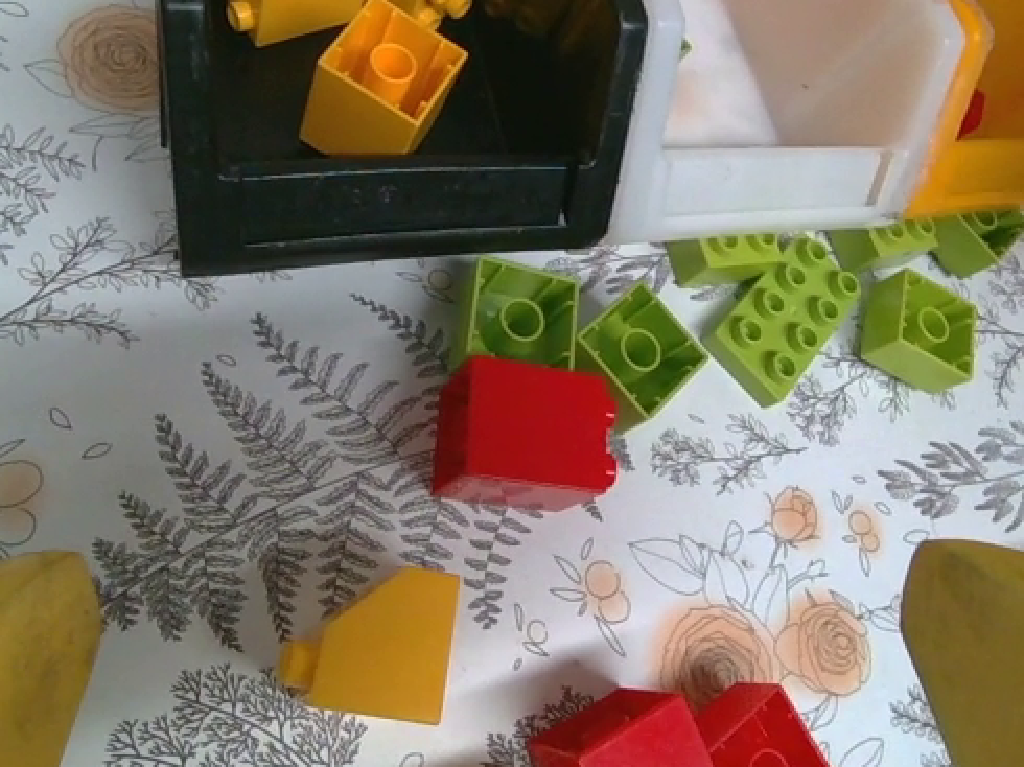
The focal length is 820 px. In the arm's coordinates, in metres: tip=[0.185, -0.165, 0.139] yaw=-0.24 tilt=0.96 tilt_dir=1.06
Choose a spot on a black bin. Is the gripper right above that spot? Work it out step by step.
Black bin: at (396, 191)
Spot straight below the gripper: (342, 630)
Gap right in the picture ≈ 0.005 m
Gap up in the picture ≈ 0.105 m
Picture right, in the arm's axes = (cos(yaw), sin(yaw)) = (cos(-0.24), sin(-0.24)) = (0.971, -0.238)
Picture up, in the arm's axes = (-sin(yaw), cos(yaw)) = (0.238, 0.971)
Move = gap right · picture right + gap up · picture up = 0.005 · (0.971, -0.238) + 0.105 · (0.238, 0.971) = (0.030, 0.101) m
New position = tip + move = (0.185, -0.165) + (0.030, 0.101) = (0.215, -0.064) m
Distance to move = √(0.030² + 0.101²) = 0.105 m
Lined up (within 0.02 m)? 0.105 ≥ 0.02, so no
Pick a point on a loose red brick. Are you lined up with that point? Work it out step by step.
Loose red brick: at (523, 433)
Spot straight below the gripper: (342, 630)
Gap right in the picture ≈ 0.043 m
Gap up in the picture ≈ 0.047 m
Picture right, in the arm's axes = (cos(yaw), sin(yaw)) = (cos(-0.24), sin(-0.24)) = (0.971, -0.238)
Picture up, in the arm's axes = (-sin(yaw), cos(yaw)) = (0.238, 0.971)
Move = gap right · picture right + gap up · picture up = 0.043 · (0.971, -0.238) + 0.047 · (0.238, 0.971) = (0.053, 0.035) m
New position = tip + move = (0.185, -0.165) + (0.053, 0.035) = (0.238, -0.130) m
Distance to move = √(0.053² + 0.035²) = 0.064 m
Lined up (within 0.02 m)? 0.064 ≥ 0.02, so no
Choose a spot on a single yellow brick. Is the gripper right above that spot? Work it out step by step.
Single yellow brick: at (383, 644)
Spot straight below the gripper: (342, 630)
Gap right in the picture ≈ 0.009 m
Gap up in the picture ≈ -0.003 m
Picture right, in the arm's axes = (cos(yaw), sin(yaw)) = (cos(-0.24), sin(-0.24)) = (0.971, -0.238)
Picture up, in the arm's axes = (-sin(yaw), cos(yaw)) = (0.238, 0.971)
Move = gap right · picture right + gap up · picture up = 0.009 · (0.971, -0.238) + (-0.003) · (0.238, 0.971) = (0.008, -0.005) m
New position = tip + move = (0.185, -0.165) + (0.008, -0.005) = (0.193, -0.170) m
Distance to move = √(0.008² + (-0.005)²) = 0.009 m
Lined up (within 0.02 m)? 0.009 < 0.02, so yes
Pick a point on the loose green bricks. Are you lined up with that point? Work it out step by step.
Loose green bricks: at (734, 320)
Spot straight below the gripper: (342, 630)
Gap right in the picture ≈ 0.128 m
Gap up in the picture ≈ 0.097 m
Picture right, in the arm's axes = (cos(yaw), sin(yaw)) = (cos(-0.24), sin(-0.24)) = (0.971, -0.238)
Picture up, in the arm's axes = (-sin(yaw), cos(yaw)) = (0.238, 0.971)
Move = gap right · picture right + gap up · picture up = 0.128 · (0.971, -0.238) + 0.097 · (0.238, 0.971) = (0.147, 0.064) m
New position = tip + move = (0.185, -0.165) + (0.147, 0.064) = (0.332, -0.101) m
Distance to move = √(0.147² + 0.064²) = 0.160 m
Lined up (within 0.02 m)? 0.160 ≥ 0.02, so no
